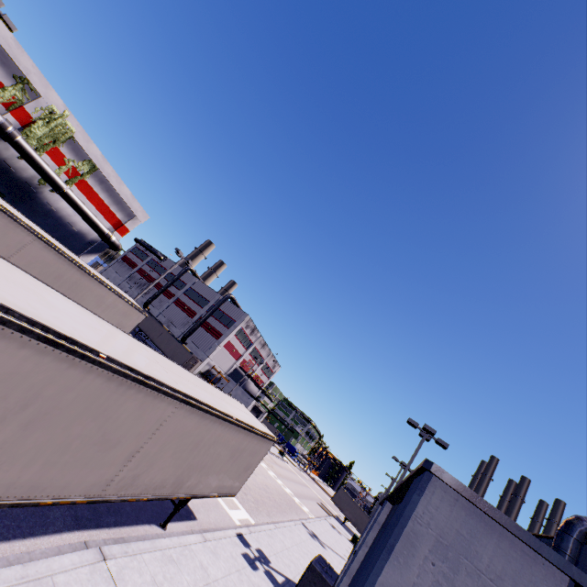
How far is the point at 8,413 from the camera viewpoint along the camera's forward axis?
4305 mm

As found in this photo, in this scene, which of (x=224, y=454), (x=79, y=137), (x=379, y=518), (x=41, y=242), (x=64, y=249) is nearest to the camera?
(x=379, y=518)

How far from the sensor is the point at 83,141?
24266mm

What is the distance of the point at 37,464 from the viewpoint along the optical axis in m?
5.00

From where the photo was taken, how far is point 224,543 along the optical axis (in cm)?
1123

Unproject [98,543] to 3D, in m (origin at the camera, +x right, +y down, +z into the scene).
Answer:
(-4.59, 5.89, 6.92)

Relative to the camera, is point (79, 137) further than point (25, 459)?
Yes

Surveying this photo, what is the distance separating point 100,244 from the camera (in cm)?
2872

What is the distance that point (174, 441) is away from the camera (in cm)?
763

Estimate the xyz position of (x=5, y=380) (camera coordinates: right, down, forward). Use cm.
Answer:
(-401, 120, 408)

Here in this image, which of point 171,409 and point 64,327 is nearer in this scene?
point 64,327

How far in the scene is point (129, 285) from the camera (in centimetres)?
6531

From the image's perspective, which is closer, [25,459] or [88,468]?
[25,459]

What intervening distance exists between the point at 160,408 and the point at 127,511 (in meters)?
4.95

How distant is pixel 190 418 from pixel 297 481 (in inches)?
2132

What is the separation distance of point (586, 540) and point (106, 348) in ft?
71.7

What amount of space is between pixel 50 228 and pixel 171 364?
2472cm

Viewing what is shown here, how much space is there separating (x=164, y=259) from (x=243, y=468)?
212 feet

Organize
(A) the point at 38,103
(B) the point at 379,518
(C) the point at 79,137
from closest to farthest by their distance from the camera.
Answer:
(B) the point at 379,518, (A) the point at 38,103, (C) the point at 79,137

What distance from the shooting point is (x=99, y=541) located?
6984mm

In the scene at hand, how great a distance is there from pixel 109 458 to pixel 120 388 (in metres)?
1.84

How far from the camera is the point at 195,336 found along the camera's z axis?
53438 millimetres

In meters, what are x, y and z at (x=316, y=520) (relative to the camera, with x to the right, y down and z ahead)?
(2.54, 24.67, 31.89)
